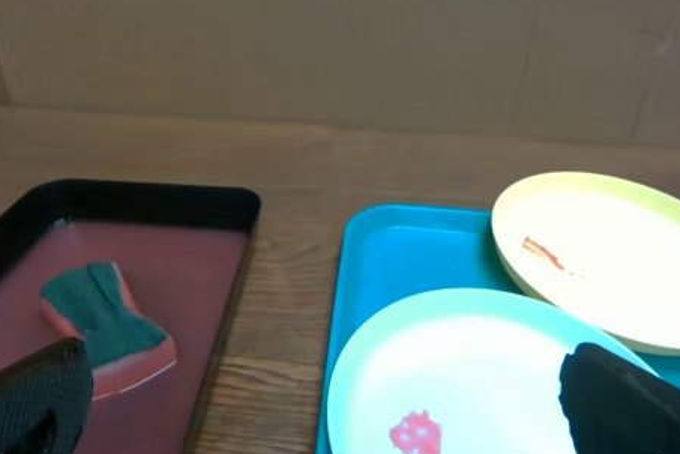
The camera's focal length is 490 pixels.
nearest fingertip candidate the sponge at 89,305 vs the tray at 419,248 - The sponge
